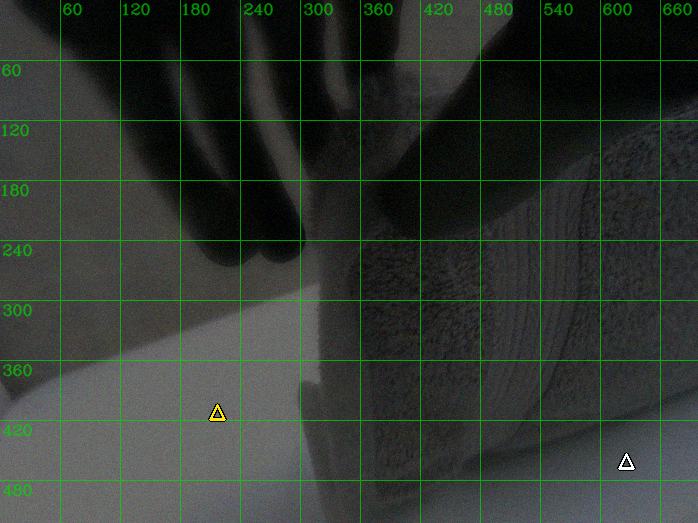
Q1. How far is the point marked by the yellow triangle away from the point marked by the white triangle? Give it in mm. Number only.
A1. 332

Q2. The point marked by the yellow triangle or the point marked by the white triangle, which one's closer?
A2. point marked by the white triangle

